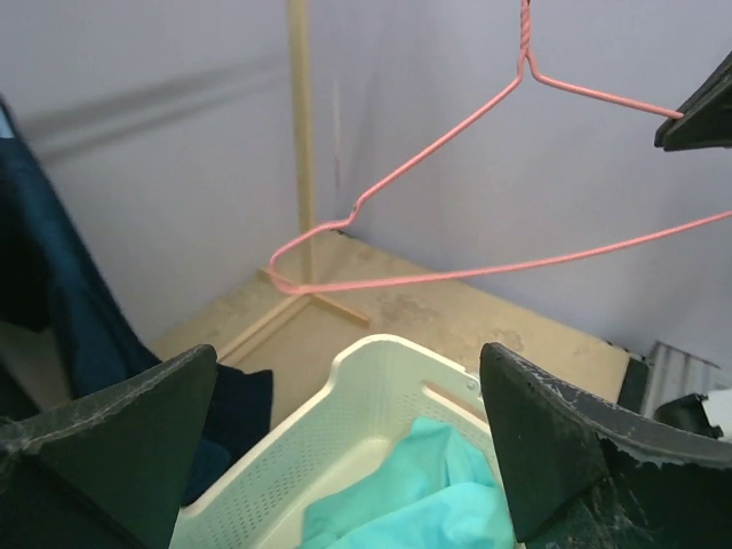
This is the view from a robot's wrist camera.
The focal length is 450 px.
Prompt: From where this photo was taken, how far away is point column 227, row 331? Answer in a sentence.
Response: From the viewpoint of this photo, point column 227, row 331 is 804 mm away.

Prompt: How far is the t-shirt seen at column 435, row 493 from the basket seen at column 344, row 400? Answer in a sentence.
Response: A string stretched from the t-shirt seen at column 435, row 493 to the basket seen at column 344, row 400 would measure 147 mm.

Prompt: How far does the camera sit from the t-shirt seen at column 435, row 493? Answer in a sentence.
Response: In camera coordinates, the t-shirt seen at column 435, row 493 has a depth of 504 mm.

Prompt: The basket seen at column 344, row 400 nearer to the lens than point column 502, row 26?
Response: Yes.

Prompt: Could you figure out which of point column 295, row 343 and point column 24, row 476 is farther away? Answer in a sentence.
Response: Of the pair point column 295, row 343 and point column 24, row 476, the one farther out is point column 295, row 343.

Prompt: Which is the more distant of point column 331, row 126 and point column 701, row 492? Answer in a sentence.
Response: Seen from the camera, of point column 331, row 126 and point column 701, row 492 the further one is point column 331, row 126.

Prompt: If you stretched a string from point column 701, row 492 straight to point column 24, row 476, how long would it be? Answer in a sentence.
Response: Point column 24, row 476 lies at a distance from point column 701, row 492 of about 92 mm.

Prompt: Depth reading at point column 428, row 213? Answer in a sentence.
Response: From the look of it, point column 428, row 213 is 953 mm from the camera.

